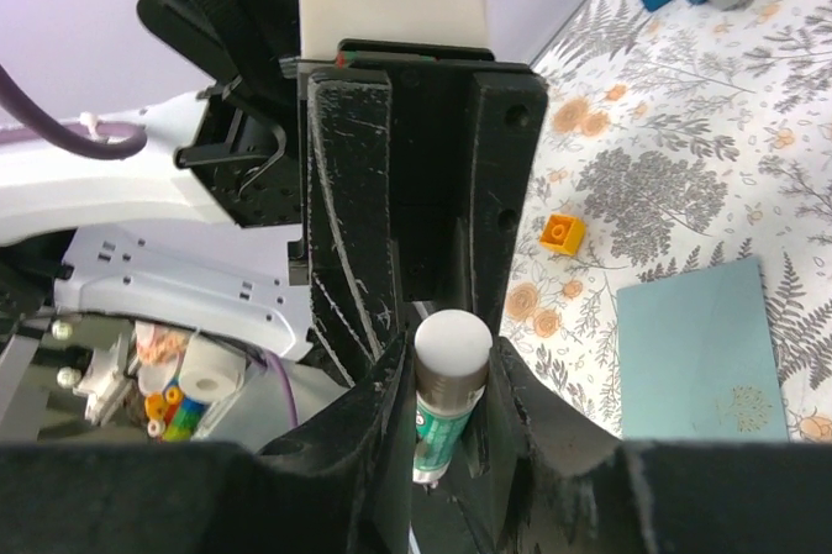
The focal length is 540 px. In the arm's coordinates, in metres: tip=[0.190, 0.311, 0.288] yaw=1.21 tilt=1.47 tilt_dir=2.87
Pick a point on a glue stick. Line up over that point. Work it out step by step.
Glue stick: at (452, 337)
Going straight down, the gripper lands at: (765, 490)
Gap right in the picture ~ 0.010 m (measured in the arm's xy plane; from this camera angle, the point appears left of the landing spot)
Gap up in the picture ~ -0.005 m (measured in the arm's xy plane; from this camera angle, the point appears above the landing spot)
Picture right, in the arm's axes = (cos(yaw), sin(yaw)) = (cos(1.21), sin(1.21)) = (0.353, 0.936)
Picture up, in the arm's axes = (-sin(yaw), cos(yaw)) = (-0.936, 0.353)
Move = gap right * picture right + gap up * picture up = 0.010 * (0.353, 0.936) + (-0.005) * (-0.936, 0.353) = (0.008, 0.008) m
New position = tip + move = (0.190, 0.311) + (0.008, 0.008) = (0.198, 0.319) m
Distance to move = sqrt(0.008**2 + 0.008**2) = 0.011 m
Lined up before moving (within 0.02 m)? 0.011 < 0.02, so yes
